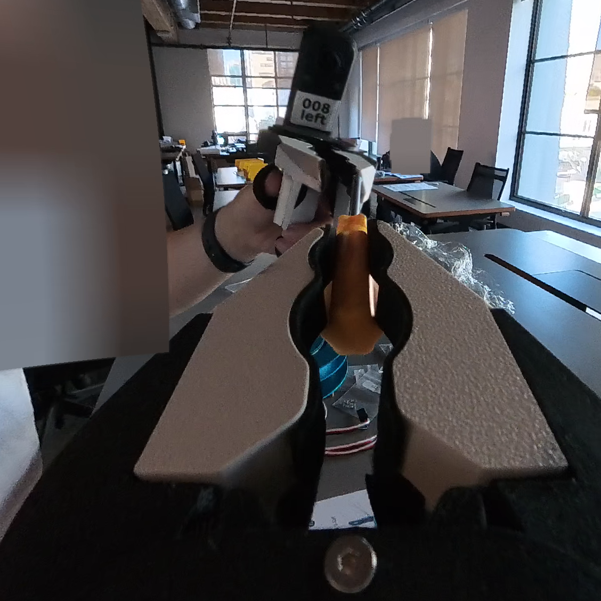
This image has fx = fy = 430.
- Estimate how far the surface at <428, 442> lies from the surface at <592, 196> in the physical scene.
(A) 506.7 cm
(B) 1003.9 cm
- A
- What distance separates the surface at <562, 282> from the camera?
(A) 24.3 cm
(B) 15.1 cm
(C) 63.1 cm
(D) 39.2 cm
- C
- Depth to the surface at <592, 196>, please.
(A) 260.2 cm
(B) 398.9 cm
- B
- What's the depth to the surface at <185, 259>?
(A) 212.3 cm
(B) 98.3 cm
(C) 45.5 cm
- C
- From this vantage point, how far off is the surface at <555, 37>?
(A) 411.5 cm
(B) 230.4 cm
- A
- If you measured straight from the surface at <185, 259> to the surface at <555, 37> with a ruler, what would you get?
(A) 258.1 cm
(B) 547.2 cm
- B
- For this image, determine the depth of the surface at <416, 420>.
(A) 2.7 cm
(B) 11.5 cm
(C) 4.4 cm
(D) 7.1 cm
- D
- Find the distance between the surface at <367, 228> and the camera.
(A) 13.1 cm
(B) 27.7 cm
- A
